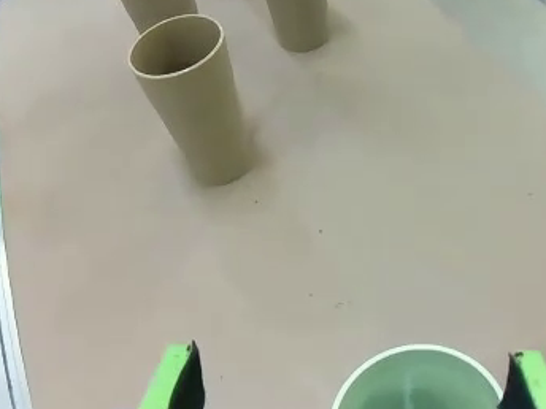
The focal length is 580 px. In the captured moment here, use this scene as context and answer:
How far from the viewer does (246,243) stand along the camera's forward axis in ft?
1.75

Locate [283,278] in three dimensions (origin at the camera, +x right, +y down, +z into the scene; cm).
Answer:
(0.9, 6.6, 50.3)

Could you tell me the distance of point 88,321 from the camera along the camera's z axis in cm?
51.9

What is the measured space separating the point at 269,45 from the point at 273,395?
447mm

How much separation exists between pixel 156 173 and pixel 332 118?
0.662 ft

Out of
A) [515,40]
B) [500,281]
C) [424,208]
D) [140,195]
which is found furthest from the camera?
[515,40]

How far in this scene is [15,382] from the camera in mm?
654

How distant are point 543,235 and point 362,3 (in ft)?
1.36

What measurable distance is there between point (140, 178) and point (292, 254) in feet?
0.68

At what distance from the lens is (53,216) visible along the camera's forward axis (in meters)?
0.61

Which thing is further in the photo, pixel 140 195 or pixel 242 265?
pixel 140 195

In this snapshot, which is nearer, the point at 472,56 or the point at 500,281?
the point at 500,281

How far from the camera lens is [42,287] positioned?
55.5 cm

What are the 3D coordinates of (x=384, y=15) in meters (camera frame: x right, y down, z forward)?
(0.144, -0.247, 0.700)

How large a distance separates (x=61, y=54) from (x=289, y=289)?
0.56 meters

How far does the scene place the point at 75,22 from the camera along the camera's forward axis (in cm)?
85.8

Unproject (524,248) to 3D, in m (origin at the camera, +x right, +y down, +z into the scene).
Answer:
(0.220, 0.040, 0.465)

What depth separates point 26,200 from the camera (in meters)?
0.64

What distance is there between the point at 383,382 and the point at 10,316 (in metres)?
0.60

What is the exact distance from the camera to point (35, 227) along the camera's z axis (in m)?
0.61

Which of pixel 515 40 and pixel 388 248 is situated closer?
pixel 388 248

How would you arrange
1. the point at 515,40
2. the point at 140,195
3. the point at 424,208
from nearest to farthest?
the point at 424,208 → the point at 140,195 → the point at 515,40

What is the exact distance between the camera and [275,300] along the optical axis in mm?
492
